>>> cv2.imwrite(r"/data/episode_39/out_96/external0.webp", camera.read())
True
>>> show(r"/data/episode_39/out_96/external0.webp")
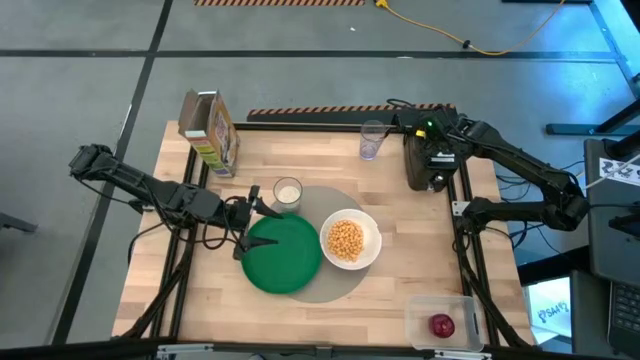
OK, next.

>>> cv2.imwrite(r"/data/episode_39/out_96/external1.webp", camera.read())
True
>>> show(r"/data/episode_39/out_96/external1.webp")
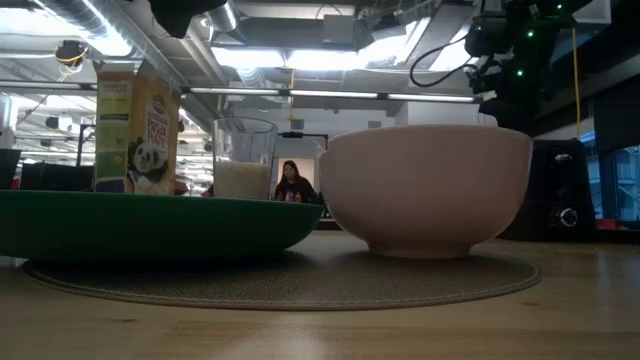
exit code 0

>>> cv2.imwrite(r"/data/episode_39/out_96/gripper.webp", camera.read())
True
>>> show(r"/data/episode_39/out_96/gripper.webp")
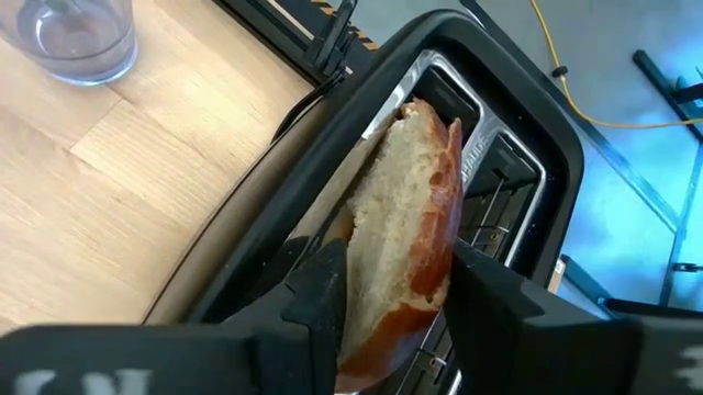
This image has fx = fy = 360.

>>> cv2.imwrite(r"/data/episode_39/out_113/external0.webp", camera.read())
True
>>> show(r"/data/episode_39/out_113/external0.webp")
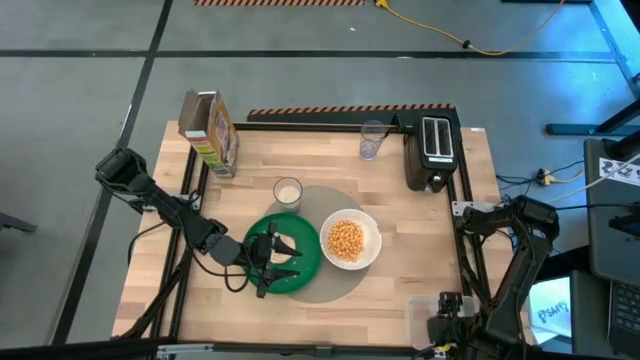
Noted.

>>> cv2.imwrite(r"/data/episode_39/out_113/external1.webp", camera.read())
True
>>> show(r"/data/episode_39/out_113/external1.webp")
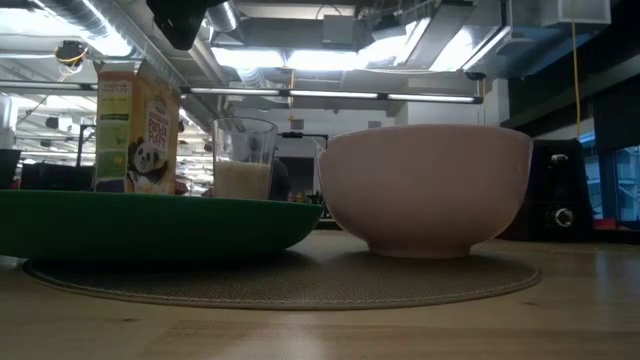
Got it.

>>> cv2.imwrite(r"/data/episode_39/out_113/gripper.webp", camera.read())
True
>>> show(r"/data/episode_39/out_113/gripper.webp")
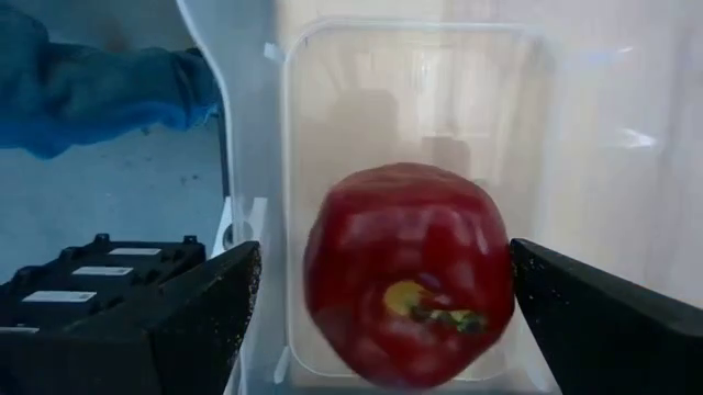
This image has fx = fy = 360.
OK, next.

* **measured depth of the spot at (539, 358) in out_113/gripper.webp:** 188 millimeters.
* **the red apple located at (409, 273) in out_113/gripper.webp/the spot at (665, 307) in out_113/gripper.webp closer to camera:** The spot at (665, 307) in out_113/gripper.webp.
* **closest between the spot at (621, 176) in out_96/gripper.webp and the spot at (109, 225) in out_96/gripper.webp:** The spot at (109, 225) in out_96/gripper.webp.
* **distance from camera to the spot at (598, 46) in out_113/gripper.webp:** 151 millimeters.
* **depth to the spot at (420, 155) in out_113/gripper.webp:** 167 millimeters.
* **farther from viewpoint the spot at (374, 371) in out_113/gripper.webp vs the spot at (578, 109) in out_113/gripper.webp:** The spot at (578, 109) in out_113/gripper.webp.
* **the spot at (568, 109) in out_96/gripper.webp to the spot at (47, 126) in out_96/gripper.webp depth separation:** 1579 millimeters.
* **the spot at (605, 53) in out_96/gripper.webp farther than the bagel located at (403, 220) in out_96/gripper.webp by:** 1893 millimeters.
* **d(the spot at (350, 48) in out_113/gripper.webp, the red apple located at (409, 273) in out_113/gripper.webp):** 106 millimeters.
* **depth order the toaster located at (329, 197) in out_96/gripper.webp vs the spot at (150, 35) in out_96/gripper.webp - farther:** The spot at (150, 35) in out_96/gripper.webp.
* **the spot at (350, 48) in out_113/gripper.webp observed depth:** 157 millimeters.
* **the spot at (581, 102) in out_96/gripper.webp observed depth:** 1843 millimeters.
